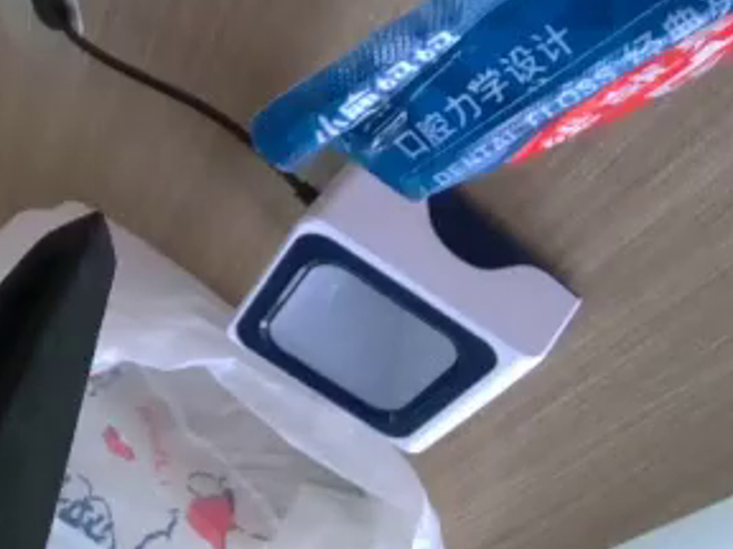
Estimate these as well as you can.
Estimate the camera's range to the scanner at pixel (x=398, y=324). 31.4 cm
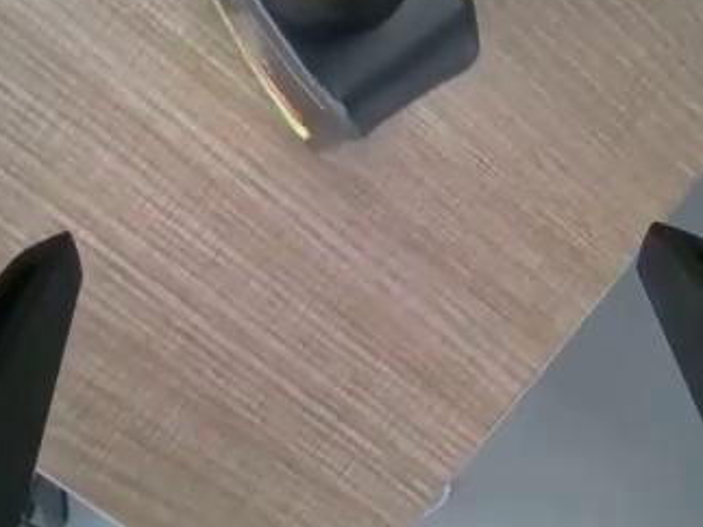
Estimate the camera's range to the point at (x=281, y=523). 24.3 cm
